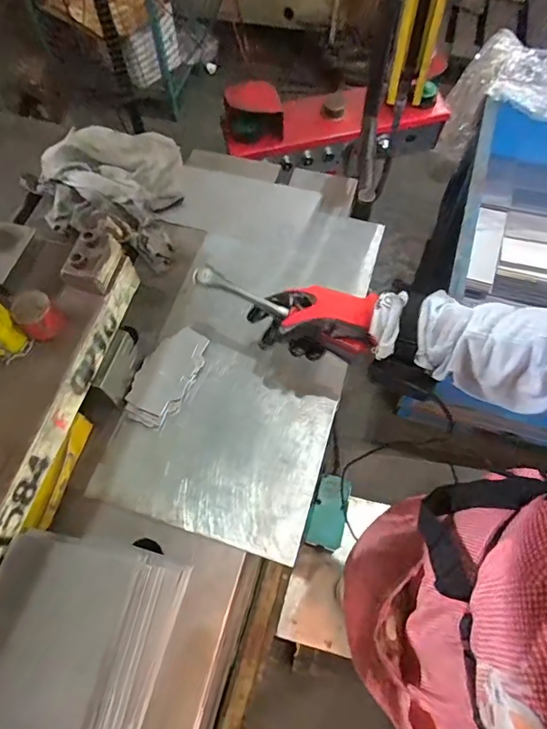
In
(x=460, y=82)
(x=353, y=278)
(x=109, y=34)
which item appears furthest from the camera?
(x=460, y=82)

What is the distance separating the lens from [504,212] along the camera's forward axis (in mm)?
1504

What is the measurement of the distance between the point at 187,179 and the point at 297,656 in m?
1.159

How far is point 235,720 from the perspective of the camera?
1.111 meters

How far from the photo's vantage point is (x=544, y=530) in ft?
0.806

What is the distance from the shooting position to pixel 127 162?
76.3 cm

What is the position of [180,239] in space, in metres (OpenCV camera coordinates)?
(-0.144, -0.192, 0.724)

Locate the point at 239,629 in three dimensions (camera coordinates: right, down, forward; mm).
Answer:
(-89, 683, 1210)

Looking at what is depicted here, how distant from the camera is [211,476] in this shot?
1.849ft

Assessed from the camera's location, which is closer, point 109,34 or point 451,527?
point 451,527

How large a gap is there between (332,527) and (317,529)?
4.0 cm

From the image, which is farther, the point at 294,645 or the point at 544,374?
the point at 294,645

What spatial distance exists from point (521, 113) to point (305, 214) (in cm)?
111.4

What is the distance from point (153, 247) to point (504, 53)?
133.7 centimetres

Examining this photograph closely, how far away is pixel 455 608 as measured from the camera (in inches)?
16.01

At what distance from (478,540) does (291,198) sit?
558mm

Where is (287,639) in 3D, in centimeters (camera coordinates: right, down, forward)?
(3.7, 71.3, 121.7)

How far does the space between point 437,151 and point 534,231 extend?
0.399m

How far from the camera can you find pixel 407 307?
482mm

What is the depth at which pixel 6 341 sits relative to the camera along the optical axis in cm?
47.3

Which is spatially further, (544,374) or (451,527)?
(451,527)

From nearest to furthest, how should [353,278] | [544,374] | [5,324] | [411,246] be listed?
[544,374], [5,324], [353,278], [411,246]

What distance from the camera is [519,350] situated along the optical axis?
0.421m
